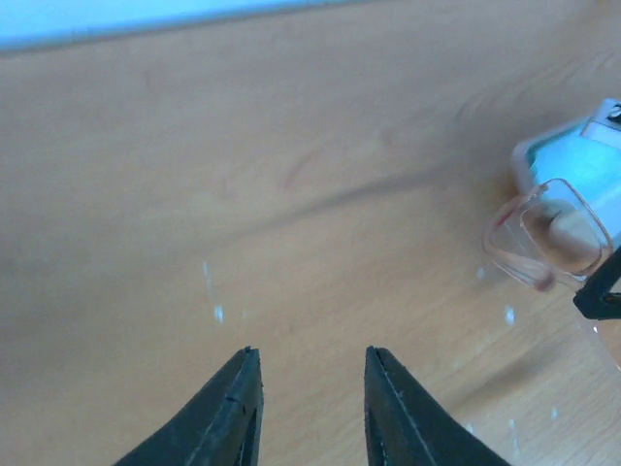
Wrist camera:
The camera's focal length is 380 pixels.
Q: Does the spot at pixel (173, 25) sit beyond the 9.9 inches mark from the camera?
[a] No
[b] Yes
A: b
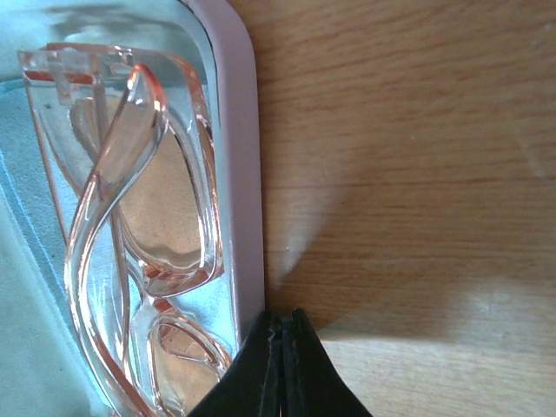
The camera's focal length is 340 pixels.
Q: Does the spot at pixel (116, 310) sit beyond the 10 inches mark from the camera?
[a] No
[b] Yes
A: a
